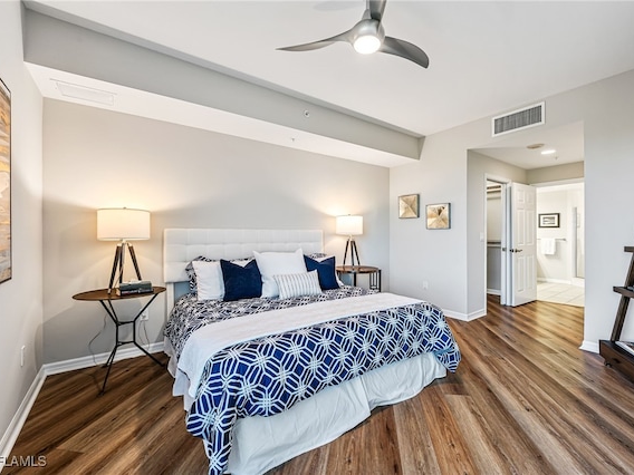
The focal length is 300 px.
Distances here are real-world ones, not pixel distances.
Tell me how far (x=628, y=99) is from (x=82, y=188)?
5.20 metres

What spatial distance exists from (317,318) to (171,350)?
1623 millimetres

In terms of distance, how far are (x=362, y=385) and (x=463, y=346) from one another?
1.80 meters

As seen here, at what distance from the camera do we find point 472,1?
196 cm

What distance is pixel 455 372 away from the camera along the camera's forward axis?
2630 mm

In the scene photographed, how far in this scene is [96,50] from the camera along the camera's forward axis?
237 cm

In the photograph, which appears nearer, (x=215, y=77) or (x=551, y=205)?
(x=215, y=77)

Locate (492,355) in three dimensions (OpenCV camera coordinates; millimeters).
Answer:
(1791, 1199, 3005)

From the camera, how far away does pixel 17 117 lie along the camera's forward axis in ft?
6.53

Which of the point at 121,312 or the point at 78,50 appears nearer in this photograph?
the point at 78,50

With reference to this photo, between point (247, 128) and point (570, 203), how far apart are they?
7722 mm

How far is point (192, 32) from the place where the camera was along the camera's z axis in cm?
235

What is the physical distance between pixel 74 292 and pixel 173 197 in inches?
48.4

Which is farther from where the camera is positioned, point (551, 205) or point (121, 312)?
point (551, 205)

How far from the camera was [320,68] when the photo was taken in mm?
2795

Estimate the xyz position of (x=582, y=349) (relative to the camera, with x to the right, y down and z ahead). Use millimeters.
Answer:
(2787, 1179, 3071)

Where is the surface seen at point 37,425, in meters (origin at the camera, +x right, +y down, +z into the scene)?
(-1.77, 1.19, 1.97)

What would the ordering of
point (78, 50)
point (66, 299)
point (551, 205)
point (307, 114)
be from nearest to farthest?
point (78, 50)
point (66, 299)
point (307, 114)
point (551, 205)

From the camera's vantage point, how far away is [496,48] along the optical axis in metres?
2.44

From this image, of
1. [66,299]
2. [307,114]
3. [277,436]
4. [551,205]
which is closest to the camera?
[277,436]

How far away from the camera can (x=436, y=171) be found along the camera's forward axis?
448 centimetres

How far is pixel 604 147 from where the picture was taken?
291cm

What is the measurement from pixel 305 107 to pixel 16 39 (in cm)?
233
